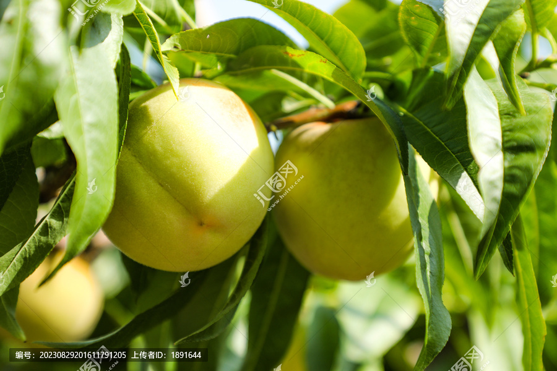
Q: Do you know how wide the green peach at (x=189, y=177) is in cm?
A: 6.4cm
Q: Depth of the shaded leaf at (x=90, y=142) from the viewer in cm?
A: 18.3cm
